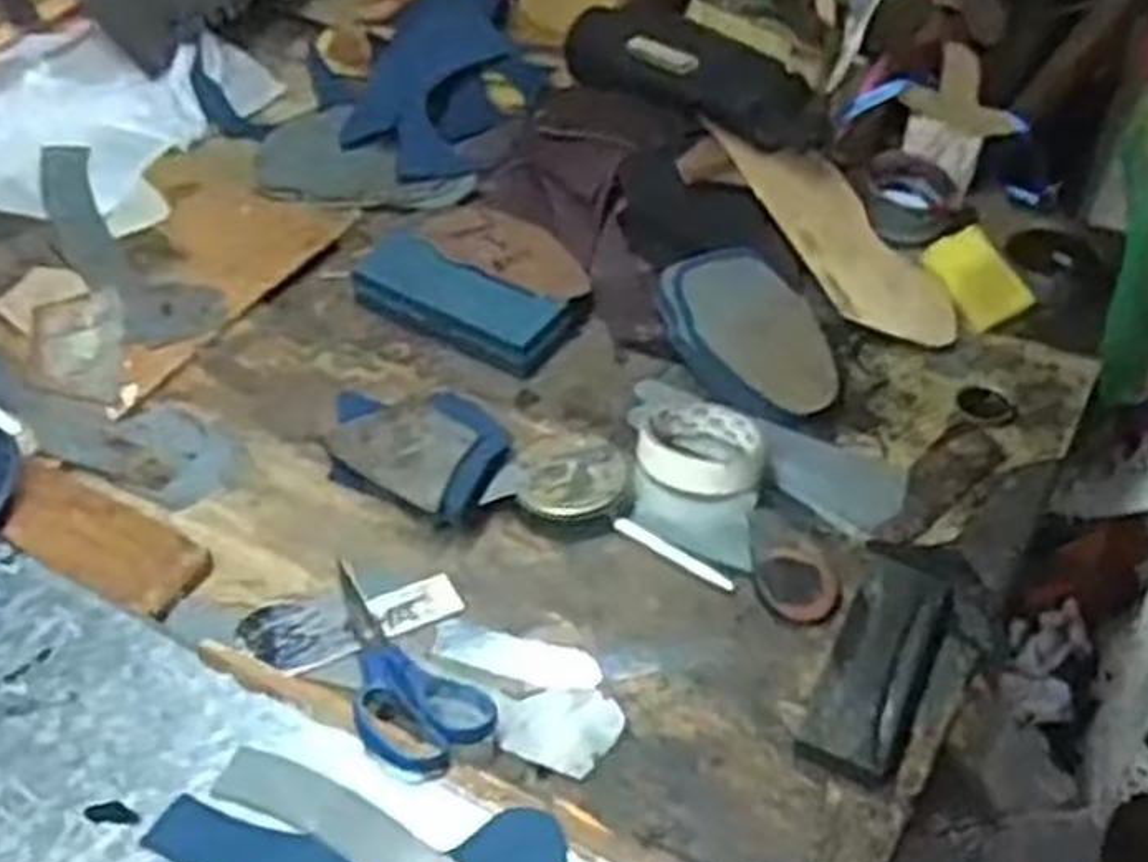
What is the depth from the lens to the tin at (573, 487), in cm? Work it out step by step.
Opposite edges: (517, 487), (632, 487)
Physical span parallel to the image plane ≈ 7.3 cm
Apparent span = 632 - 517 = 115 px
Focal length ≈ 1300 px
Depth = focal length · physical span / apparent span = 1300 · 7.3 / 115 = 82.5 cm
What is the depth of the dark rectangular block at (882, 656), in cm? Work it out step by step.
Opposite edges: (922, 570), (837, 772)
Physical span parallel to the image plane ≈ 12.8 cm
Apparent span = √((922 - 837)² + (772 - 570)²) = 219 px
Depth = focal length · physical span / apparent span = 1300 · 12.8 / 219 = 76.0 cm
